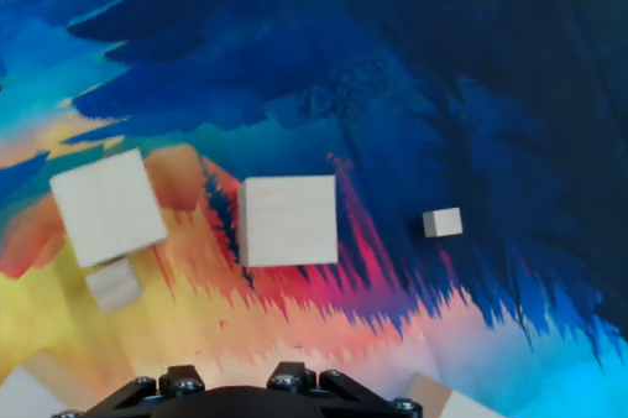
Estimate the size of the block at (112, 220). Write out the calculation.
True span ≈ 6.2 cm
Edge pixels: (92, 163), (125, 254)
Span in the image = √((125 − 92)² + (254 − 163)²) = 97 px
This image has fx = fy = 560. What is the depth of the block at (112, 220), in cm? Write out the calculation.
Depth = focal length × true span ÷ span in the image = 560 × 6.2 ÷ 97 = 35.8 cm
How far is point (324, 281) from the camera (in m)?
0.432
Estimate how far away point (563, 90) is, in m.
0.456
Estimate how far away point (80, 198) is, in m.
0.358
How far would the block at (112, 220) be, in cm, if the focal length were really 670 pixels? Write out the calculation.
Depth = focal length × true span ÷ span in the image = 670 × 6.2 ÷ 97 = 42.8 cm
